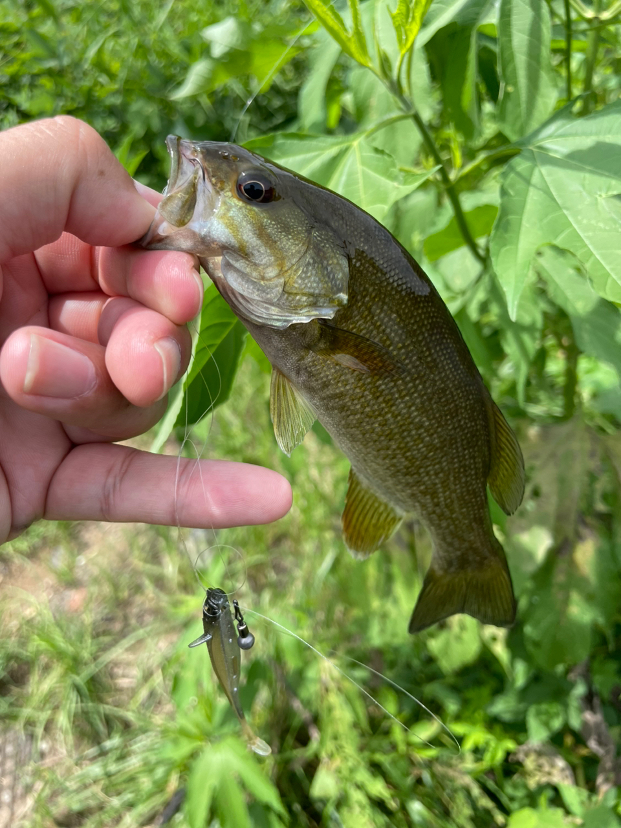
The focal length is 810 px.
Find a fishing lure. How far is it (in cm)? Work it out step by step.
Location: (228, 653)
Endpoints: (213, 587), (256, 753)
Apparent size = sqrt((256 - 213)^2 + (753 - 587)^2) = 171 px
True size ≈ 4.9 cm
Depth = focal length * true size / apparent size = 810 * 4.9 / 171 = 23.2 cm
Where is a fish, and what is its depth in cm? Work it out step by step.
Location: (356, 363)
Endpoints: (174, 136), (513, 620)
Apparent size = sqrt((513 - 174)^2 + (620 - 136)^2) = 591 px
True size ≈ 16.3 cm
Depth = focal length * true size / apparent size = 810 * 16.3 / 591 = 22.3 cm
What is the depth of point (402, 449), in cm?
23.9
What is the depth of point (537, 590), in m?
0.32
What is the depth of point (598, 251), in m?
0.21
